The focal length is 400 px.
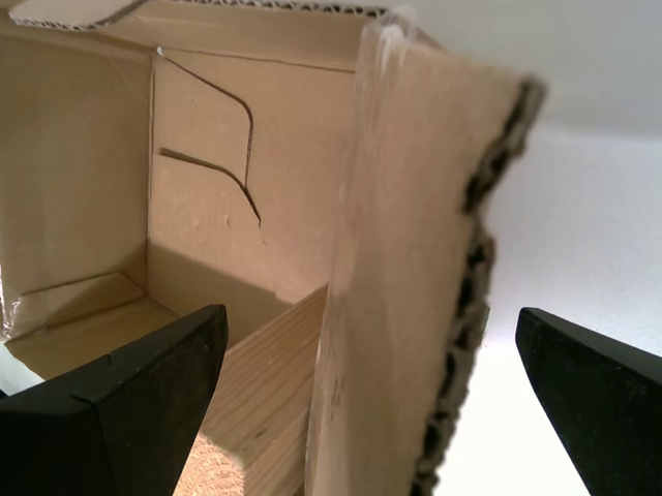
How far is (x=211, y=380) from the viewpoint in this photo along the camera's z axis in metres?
0.096

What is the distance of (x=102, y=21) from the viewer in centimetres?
12.0

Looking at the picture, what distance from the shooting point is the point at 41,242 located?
0.831 ft

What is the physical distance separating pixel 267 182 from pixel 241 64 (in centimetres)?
7.3

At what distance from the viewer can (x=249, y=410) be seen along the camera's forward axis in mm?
122

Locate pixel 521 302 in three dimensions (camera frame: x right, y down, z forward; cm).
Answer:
(8.9, 2.5, 19.5)

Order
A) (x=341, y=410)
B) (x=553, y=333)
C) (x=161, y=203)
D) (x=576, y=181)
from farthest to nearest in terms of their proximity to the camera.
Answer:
(x=161, y=203), (x=576, y=181), (x=553, y=333), (x=341, y=410)

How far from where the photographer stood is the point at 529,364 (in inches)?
3.97

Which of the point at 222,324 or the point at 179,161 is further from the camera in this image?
the point at 179,161

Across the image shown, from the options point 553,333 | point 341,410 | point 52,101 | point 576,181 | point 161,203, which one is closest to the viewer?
point 341,410

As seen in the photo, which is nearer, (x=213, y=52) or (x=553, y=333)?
(x=553, y=333)

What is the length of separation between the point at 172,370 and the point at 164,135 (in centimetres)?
25.5

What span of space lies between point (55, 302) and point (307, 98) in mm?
218

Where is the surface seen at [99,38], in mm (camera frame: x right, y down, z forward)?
(-148, -132, 247)

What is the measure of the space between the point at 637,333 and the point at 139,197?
0.320 m

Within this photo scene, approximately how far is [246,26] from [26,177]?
0.180 meters

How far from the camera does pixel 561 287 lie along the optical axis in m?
0.184

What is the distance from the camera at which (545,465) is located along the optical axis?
20.5cm

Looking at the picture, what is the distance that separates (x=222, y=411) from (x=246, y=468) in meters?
0.019

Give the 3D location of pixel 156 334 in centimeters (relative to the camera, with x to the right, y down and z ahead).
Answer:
(-3.8, 1.8, 8.4)

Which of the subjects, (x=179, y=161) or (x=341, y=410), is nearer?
(x=341, y=410)

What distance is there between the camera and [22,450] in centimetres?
4.5

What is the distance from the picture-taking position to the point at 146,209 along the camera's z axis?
31.3 centimetres
